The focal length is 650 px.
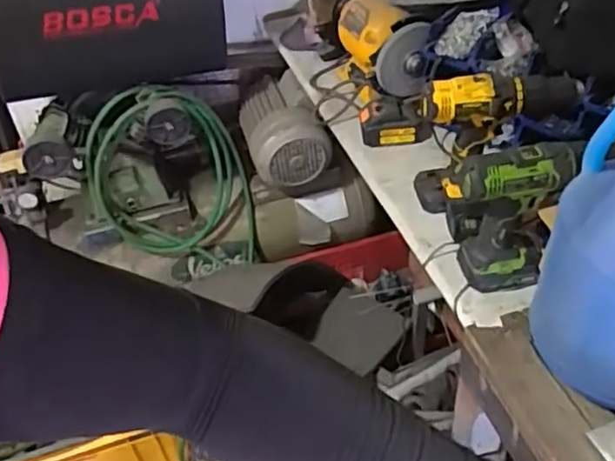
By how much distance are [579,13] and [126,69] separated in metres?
0.931

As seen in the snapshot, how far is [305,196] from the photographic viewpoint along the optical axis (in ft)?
5.623

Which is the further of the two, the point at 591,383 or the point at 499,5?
the point at 499,5

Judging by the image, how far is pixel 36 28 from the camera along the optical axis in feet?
4.404

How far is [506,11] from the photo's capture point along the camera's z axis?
116.7cm

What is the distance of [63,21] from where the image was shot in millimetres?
1311

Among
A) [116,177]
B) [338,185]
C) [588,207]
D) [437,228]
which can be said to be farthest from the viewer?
[338,185]

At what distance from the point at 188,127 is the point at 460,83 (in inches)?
31.26

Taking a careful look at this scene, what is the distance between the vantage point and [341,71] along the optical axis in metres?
1.488

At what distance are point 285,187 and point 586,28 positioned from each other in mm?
867

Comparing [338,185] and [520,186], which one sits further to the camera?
[338,185]

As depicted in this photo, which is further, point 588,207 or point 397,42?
point 397,42

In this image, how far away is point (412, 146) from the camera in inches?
51.35

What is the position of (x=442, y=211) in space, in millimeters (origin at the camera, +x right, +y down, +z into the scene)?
(228, -34, 1109)

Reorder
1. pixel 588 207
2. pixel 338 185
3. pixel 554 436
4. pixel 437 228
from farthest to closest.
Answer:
pixel 338 185, pixel 437 228, pixel 554 436, pixel 588 207

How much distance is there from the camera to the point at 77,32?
1.356 meters

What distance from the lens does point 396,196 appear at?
1161mm

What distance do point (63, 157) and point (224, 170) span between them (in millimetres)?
426

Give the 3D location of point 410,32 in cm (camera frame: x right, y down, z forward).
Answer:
(19.8, -38.6, 124.6)

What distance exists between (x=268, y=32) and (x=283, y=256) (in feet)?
2.049

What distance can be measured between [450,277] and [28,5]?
3.311 feet

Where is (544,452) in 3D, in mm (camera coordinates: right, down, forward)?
(185, 173, 527)

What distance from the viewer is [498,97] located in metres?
0.899
